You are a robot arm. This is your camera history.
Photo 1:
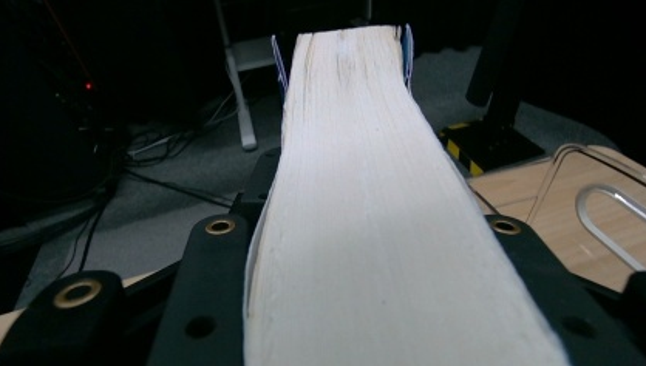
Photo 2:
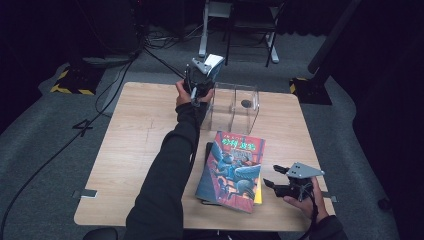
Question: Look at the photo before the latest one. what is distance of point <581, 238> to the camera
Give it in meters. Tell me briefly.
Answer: That's 0.35m.

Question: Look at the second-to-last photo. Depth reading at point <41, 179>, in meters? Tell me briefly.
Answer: Looks like 1.24m.

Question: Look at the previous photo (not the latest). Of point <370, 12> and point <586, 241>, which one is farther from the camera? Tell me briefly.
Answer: Point <370, 12> is the farther one.

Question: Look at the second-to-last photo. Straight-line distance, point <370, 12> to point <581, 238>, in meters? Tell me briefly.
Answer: About 1.58m, straight-line.

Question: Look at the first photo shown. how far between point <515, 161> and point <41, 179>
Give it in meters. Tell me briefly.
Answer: Somewhere around 1.84m.

